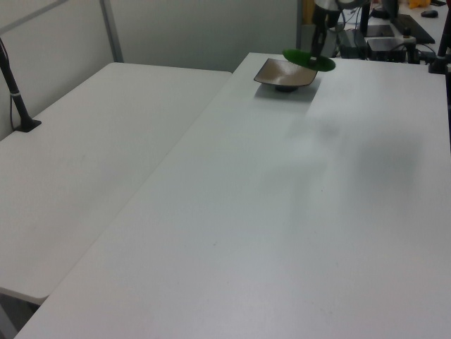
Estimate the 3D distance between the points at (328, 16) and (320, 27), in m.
0.04
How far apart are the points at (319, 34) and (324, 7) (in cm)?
7.8
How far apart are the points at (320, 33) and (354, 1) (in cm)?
20.6
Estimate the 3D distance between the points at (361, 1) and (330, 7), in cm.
15.3
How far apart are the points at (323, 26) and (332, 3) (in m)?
0.07
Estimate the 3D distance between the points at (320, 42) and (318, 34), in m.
0.03
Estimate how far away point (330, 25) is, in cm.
119.6
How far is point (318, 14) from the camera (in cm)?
118.7
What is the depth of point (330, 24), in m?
1.20
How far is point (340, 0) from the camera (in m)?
1.03
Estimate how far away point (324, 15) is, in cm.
117.8
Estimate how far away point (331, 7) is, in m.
1.15
